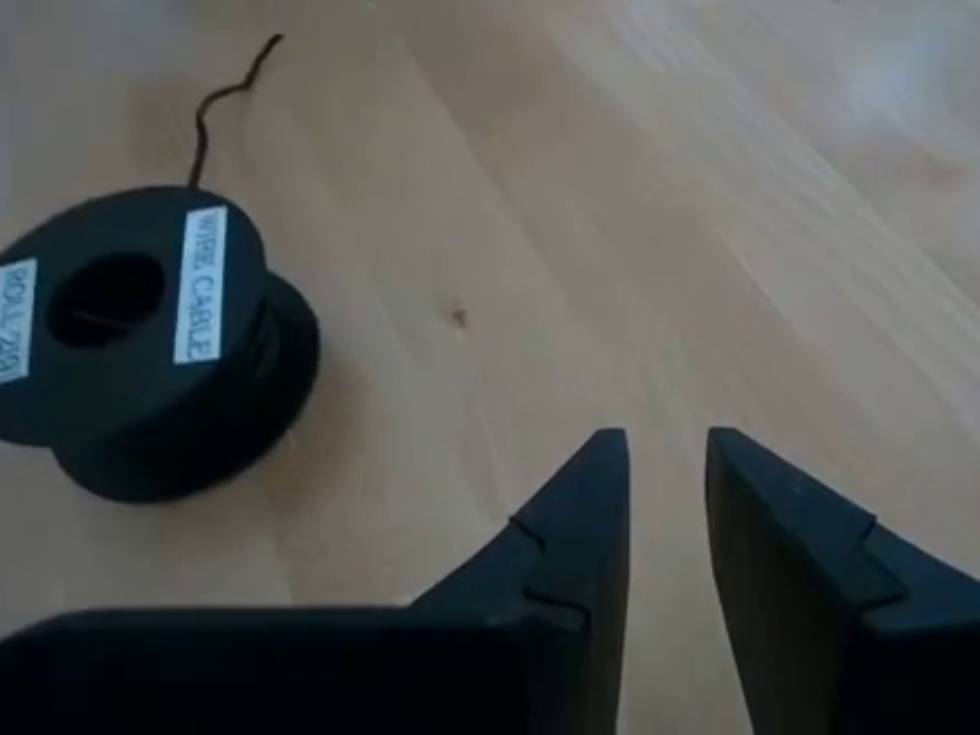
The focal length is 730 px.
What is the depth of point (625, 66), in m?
0.242
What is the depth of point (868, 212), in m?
0.204
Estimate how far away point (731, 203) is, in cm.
20.8
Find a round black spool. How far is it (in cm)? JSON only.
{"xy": [153, 423], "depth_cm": 14.4}
